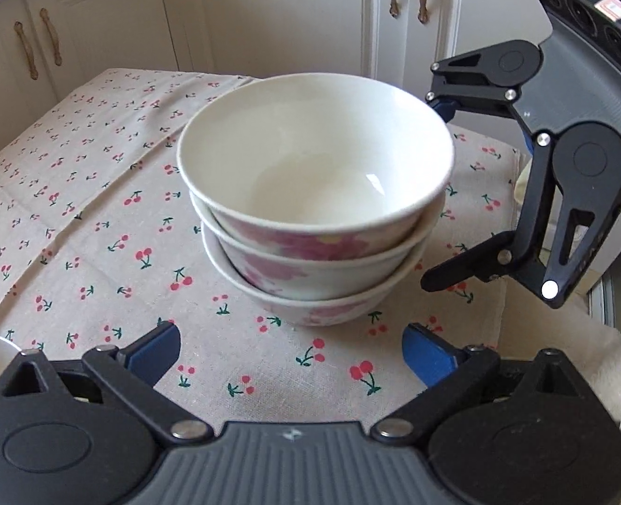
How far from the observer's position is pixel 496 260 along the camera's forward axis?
145mm

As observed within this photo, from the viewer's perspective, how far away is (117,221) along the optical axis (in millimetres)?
233

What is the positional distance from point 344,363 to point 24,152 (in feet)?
1.460

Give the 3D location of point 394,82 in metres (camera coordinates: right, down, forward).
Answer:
(0.178, -0.351, 0.652)

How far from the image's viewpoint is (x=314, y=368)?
0.166 meters

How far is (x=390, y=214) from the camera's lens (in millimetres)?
101

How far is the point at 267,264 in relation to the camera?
0.386ft

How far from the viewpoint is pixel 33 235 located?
0.755ft

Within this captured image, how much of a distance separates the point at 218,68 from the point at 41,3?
20.22 inches

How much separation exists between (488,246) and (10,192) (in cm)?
42.4

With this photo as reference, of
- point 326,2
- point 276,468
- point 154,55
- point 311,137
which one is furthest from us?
point 154,55

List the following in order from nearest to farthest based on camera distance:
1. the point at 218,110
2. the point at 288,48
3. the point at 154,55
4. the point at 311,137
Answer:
the point at 218,110 < the point at 311,137 < the point at 288,48 < the point at 154,55

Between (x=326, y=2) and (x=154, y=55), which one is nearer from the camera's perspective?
(x=326, y=2)

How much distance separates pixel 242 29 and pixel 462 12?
50.3cm

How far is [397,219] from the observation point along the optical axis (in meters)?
0.101

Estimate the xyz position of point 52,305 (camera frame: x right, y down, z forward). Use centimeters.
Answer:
(-17.5, 3.8, 18.9)

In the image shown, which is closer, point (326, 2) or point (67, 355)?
point (67, 355)

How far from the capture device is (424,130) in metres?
0.142

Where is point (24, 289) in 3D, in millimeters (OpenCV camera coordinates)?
(-212, 30, 194)

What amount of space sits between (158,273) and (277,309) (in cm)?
10.3

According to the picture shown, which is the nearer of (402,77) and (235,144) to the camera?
(235,144)

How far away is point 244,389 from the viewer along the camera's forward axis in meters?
0.159

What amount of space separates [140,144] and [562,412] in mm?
345
